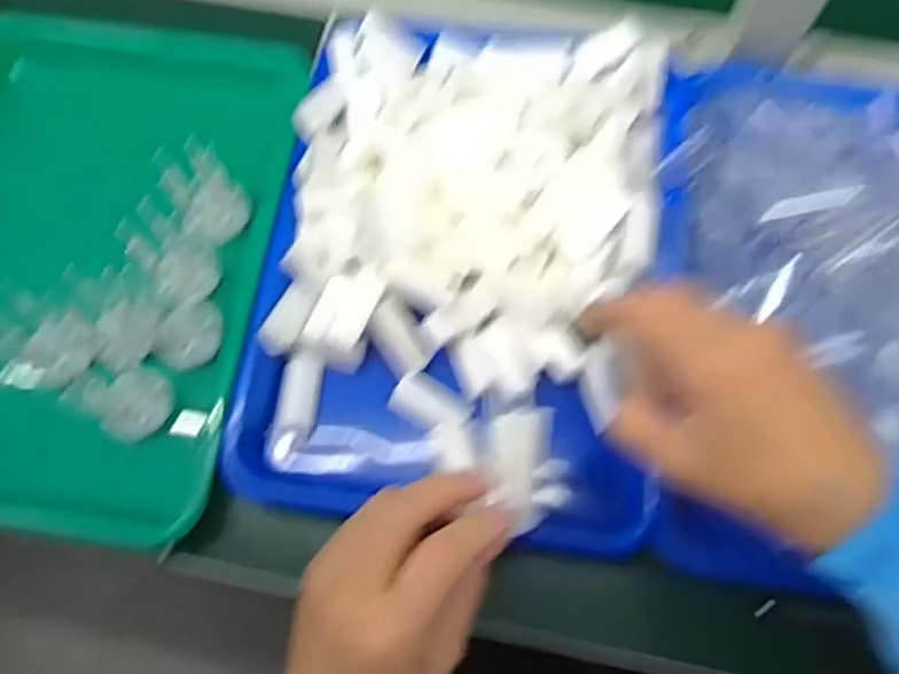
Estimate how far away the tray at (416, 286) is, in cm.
47.0
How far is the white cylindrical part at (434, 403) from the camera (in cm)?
45.6
